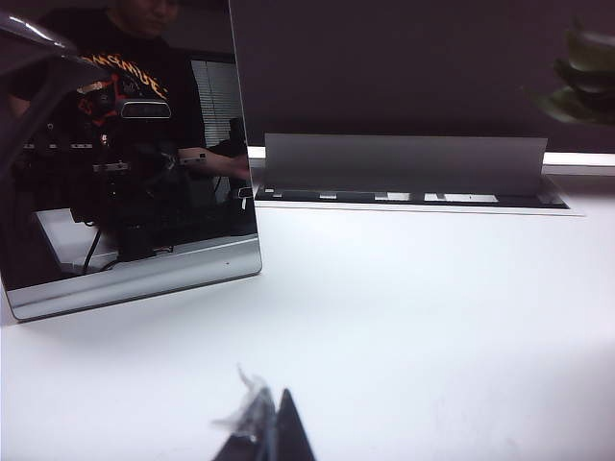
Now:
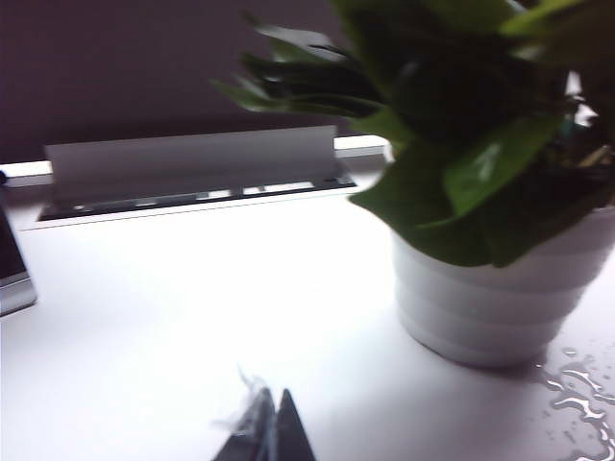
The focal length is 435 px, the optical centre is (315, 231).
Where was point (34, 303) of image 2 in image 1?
[258, 273]
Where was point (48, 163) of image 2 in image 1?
[264, 149]
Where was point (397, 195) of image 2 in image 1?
out of view
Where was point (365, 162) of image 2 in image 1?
[577, 183]
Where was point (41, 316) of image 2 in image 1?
[260, 286]
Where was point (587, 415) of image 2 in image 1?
out of view
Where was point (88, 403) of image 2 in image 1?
[309, 377]
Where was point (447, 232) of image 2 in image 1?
out of view
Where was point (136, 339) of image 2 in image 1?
[346, 326]
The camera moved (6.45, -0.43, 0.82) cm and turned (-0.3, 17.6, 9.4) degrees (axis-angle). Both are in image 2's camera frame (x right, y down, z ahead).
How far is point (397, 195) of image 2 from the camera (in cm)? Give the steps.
Same point in image 1: out of view, so can't triangulate
Depth by eye ≈ 18.0 cm
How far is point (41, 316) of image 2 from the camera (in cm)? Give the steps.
Same point in image 1: (260, 286)
Lens distortion: small
Corrected for the turn = (260, 286) rotated by (0.3, -17.6, -9.4) degrees = (126, 309)
Shift in x = 126 − 41 = 85 px
Pixels from centre = 126 − 315 = -189 px
Depth = (focal length × move right − pixels from centre × move ahead) / shift = (435 × 6.45 − (-189) × 0.82) / 85 = (2805.75 − (-154.98)) / 85 = 2960.73 / 85 = 34.8 cm
